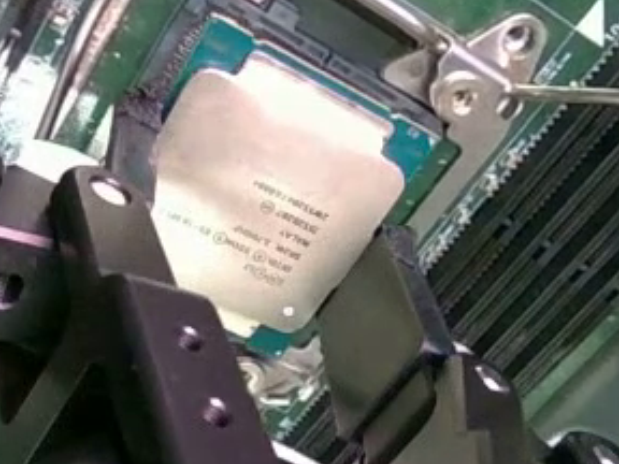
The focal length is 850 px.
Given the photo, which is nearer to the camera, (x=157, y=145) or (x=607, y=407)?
(x=157, y=145)

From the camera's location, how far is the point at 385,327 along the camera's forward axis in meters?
0.137

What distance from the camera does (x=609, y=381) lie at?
189 mm

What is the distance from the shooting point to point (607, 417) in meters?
0.186

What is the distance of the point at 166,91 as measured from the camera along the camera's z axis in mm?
142

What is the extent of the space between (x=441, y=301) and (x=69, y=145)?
0.081 metres

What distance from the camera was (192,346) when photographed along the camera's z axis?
8.5 cm

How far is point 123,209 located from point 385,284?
0.172 ft

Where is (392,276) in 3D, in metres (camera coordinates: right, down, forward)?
(0.013, 0.007, 0.142)

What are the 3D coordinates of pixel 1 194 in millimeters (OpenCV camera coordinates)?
(-40, -5, 107)

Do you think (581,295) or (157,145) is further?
(581,295)

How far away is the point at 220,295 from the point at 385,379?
0.037 m

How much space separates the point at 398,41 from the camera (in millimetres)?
149

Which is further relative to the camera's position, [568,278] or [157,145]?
[568,278]

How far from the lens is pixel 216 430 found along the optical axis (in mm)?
75

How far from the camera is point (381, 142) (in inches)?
5.83

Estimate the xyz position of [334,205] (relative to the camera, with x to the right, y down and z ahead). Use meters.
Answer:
(0.004, -0.005, 0.150)

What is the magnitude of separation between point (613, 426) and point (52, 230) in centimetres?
12.8

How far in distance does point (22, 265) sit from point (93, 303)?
0.060 ft

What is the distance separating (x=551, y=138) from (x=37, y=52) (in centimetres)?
9.3

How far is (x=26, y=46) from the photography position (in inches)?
5.36
